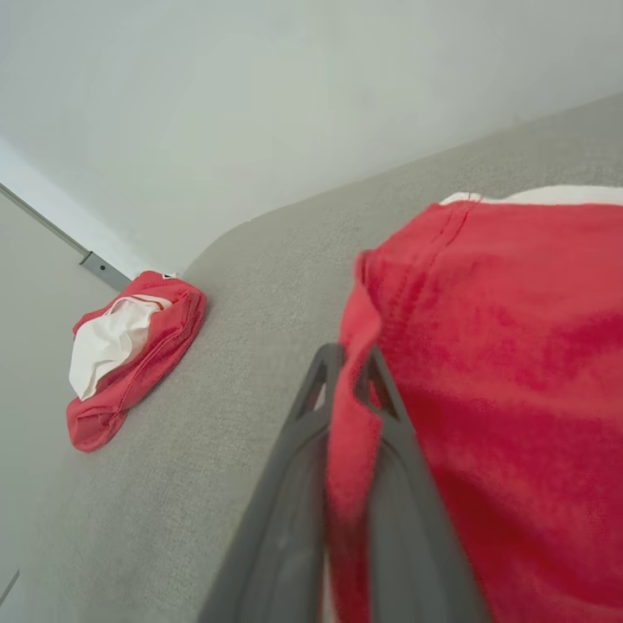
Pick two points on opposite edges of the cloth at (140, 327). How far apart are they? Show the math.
Physical span ≈ 18.1 cm
Edges: (66, 412), (182, 281)
Apparent span = √((182 - 66)² + (412 - 281)²) = 175 px
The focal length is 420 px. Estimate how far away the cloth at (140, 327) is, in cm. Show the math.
Distance = focal length · physical span / apparent span = 420 · 18.1 / 175 = 43.4 cm
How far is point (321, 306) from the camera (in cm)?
30.4
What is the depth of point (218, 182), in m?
0.75
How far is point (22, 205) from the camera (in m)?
0.93
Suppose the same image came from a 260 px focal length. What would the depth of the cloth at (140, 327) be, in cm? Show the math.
Distance = focal length · physical span / apparent span = 260 · 18.1 / 175 = 26.9 cm
